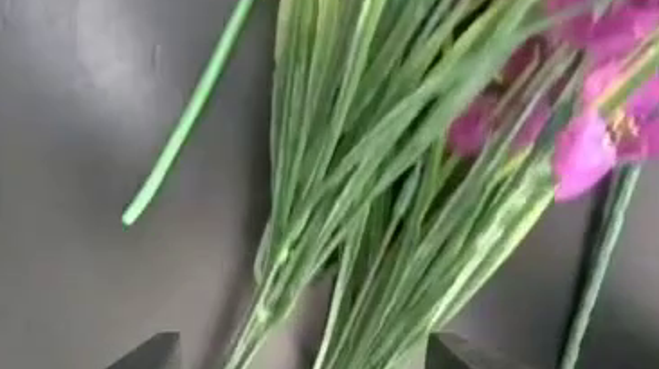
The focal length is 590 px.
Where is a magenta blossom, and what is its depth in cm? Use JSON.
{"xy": [600, 143], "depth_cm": 14.8}
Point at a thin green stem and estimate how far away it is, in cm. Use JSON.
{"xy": [180, 139], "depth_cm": 18.3}
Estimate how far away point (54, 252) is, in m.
0.191
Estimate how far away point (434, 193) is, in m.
0.180
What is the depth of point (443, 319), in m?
0.186
